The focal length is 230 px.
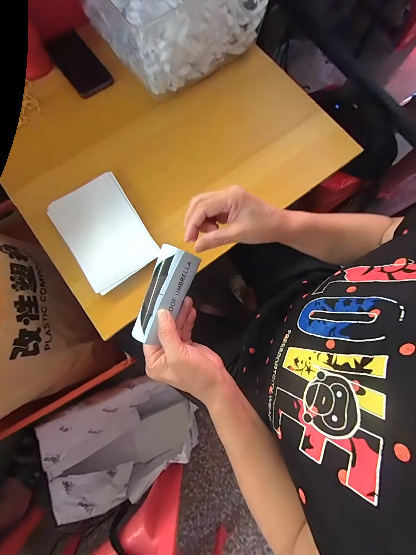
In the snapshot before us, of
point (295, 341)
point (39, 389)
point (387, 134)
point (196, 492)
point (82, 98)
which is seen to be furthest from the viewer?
point (196, 492)

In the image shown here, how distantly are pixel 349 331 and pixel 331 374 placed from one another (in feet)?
0.14

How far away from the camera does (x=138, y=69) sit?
432 millimetres

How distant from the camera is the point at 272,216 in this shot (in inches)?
10.75

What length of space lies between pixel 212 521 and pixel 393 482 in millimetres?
973

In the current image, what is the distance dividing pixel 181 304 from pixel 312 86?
1227 mm

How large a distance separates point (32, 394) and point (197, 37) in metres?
0.78

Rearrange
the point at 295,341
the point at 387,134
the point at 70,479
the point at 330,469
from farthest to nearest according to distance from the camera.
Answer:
the point at 70,479
the point at 387,134
the point at 295,341
the point at 330,469

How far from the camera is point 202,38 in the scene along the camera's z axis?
412 mm

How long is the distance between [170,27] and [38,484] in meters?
1.28

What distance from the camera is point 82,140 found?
0.46m

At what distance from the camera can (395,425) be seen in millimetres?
154

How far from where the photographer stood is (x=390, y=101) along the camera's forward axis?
0.57 m

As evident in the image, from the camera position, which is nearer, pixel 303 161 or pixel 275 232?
pixel 275 232

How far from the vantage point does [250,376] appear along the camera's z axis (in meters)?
0.38

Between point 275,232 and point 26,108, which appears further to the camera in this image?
point 26,108

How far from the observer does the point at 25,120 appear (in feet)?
1.50

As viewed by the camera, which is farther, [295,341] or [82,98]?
[82,98]

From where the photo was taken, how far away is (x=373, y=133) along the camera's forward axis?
0.59 m

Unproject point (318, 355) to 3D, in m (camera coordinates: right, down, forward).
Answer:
(0.110, 0.078, 0.233)

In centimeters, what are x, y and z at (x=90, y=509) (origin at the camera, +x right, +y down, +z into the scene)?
(-31.7, 62.8, 63.1)

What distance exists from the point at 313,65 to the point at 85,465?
1623mm

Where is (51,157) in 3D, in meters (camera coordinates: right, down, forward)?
(-0.298, -0.230, 0.445)
